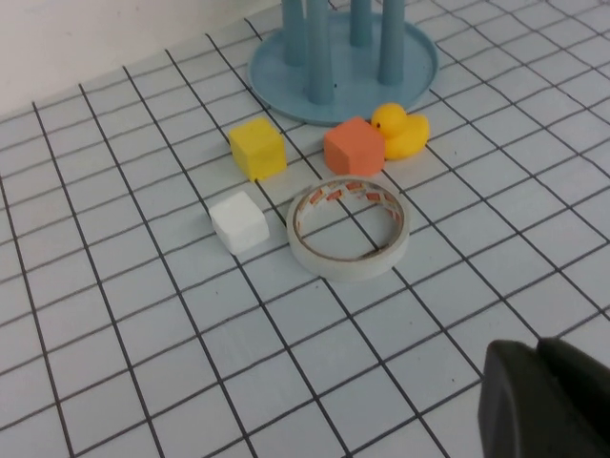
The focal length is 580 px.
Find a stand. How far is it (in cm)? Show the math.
Location: (419, 67)
Opposite edges: (250, 62), (437, 62)
Size in pixels = 437 - 250 = 187 px
True size ≈ 18.9 cm
Depth = focal length × true size / size in pixels = 580 × 18.9 / 187 = 58.6 cm
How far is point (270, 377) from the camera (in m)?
0.37
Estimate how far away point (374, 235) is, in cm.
44.3
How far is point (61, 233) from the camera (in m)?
0.47
